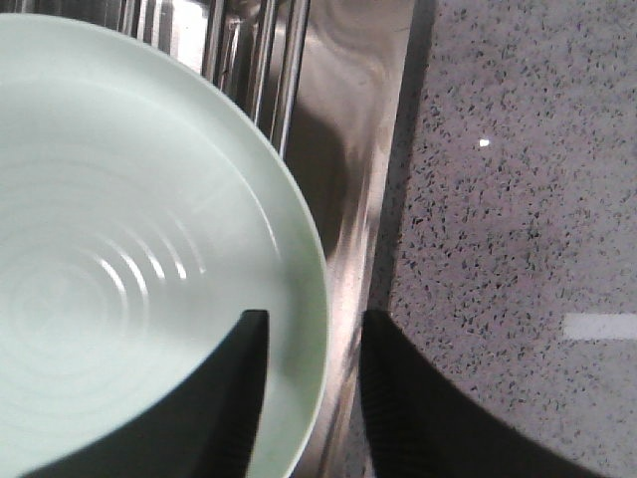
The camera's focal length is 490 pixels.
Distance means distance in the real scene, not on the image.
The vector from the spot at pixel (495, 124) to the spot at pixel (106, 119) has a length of 15 cm.
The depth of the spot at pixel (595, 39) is 22 cm.
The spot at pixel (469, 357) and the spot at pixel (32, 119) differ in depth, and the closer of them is the spot at pixel (32, 119).
